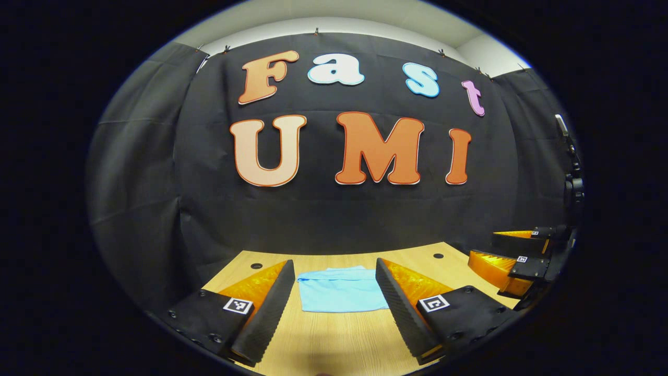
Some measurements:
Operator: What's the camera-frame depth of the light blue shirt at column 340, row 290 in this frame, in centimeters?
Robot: It's about 48.4 centimeters away.
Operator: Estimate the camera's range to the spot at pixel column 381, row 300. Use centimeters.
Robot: The depth is 41.2 centimeters.
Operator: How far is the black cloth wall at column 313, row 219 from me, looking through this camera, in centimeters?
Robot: Roughly 71.5 centimeters from the viewpoint.
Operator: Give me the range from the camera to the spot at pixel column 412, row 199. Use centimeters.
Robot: 70.5 centimeters.
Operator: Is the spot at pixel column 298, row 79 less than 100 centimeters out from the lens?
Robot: yes
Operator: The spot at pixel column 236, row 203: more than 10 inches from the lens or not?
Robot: yes
